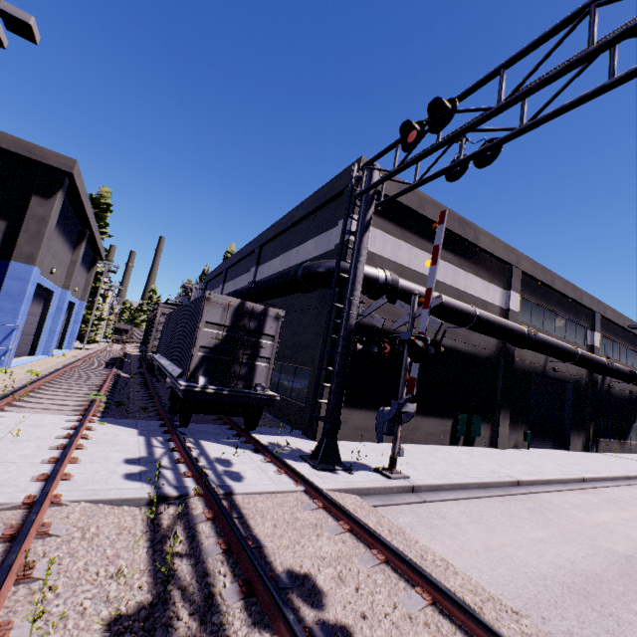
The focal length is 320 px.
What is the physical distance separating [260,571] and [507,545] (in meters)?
5.37

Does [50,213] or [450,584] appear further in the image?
[50,213]

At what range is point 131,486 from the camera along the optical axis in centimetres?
544

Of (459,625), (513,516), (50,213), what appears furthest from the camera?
(50,213)

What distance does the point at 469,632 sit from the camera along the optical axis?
3.61 metres

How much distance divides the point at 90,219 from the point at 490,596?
2838cm

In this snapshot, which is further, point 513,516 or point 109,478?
point 513,516

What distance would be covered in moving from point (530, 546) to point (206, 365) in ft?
28.4

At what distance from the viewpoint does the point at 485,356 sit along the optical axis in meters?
16.6

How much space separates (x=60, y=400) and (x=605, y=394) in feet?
109

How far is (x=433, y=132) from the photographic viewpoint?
22.0ft

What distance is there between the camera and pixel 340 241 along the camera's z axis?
981 cm

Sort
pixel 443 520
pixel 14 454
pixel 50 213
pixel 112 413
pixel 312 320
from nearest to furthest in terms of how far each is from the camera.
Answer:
pixel 14 454 < pixel 443 520 < pixel 112 413 < pixel 312 320 < pixel 50 213

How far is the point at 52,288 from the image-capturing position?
2139 cm

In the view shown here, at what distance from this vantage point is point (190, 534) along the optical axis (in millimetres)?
4492

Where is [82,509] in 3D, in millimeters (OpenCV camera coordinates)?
(-3409, 2749, 4594)

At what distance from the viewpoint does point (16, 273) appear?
15.2m

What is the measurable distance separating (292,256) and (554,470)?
50.7ft

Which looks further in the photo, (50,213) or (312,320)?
(50,213)

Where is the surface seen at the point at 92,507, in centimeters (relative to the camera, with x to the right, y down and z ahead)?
(-336, 280, 473)

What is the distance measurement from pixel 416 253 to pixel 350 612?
13016 millimetres

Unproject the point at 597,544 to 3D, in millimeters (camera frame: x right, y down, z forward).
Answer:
(6252, 5071, 7133)

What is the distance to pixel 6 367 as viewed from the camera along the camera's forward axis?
49.3 ft
